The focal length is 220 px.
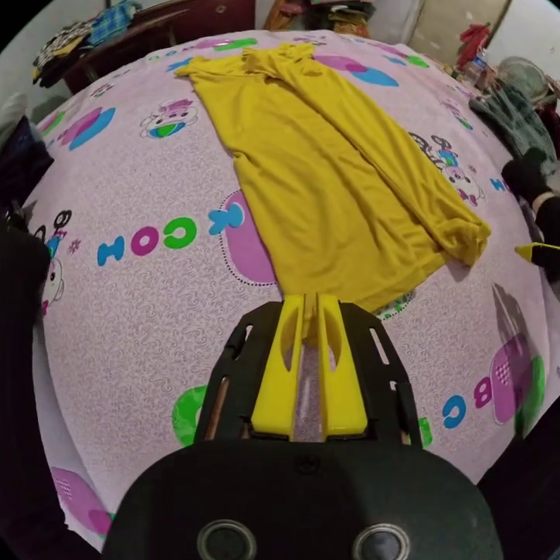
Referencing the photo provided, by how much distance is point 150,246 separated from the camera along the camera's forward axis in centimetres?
22.3

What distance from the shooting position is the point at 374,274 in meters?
0.212

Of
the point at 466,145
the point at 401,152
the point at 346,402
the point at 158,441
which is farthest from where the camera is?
the point at 466,145

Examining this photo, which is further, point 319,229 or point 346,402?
point 319,229

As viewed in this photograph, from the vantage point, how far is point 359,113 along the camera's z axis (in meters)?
0.292

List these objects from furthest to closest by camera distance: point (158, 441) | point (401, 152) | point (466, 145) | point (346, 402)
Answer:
point (466, 145)
point (401, 152)
point (158, 441)
point (346, 402)

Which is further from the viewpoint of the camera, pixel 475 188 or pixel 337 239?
pixel 475 188

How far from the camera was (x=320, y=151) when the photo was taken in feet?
0.840

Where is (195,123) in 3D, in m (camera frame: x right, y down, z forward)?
(-0.139, -0.251, 0.285)

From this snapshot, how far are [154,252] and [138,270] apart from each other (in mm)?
27

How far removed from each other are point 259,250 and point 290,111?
0.244 m

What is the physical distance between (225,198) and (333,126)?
200 millimetres

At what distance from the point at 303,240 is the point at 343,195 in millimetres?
79

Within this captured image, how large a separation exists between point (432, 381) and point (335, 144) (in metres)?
0.326

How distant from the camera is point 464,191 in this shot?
0.863 feet

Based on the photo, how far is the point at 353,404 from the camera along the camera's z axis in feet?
0.203

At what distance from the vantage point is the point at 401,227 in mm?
229

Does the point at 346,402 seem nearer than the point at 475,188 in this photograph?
Yes

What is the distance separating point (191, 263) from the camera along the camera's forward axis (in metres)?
0.217

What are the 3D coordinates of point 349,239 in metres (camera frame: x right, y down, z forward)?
(0.073, -0.044, 0.222)

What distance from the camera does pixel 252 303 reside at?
0.675 ft

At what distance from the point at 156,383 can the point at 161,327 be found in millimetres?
56

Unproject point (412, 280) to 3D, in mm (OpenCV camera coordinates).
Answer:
(143, -2, 209)
